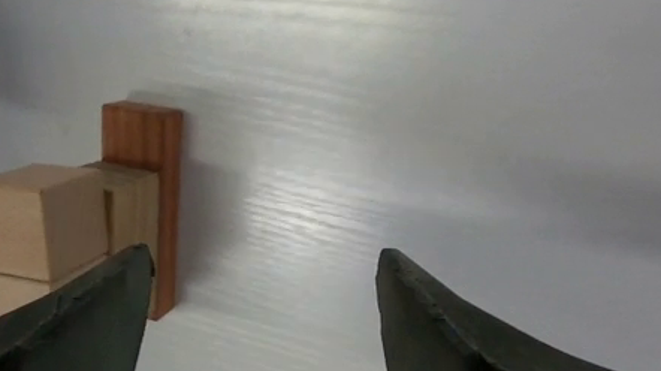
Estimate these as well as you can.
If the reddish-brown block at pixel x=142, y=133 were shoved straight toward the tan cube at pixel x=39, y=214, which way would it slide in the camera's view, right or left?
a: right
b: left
b
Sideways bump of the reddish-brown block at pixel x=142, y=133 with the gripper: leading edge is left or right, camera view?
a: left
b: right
a
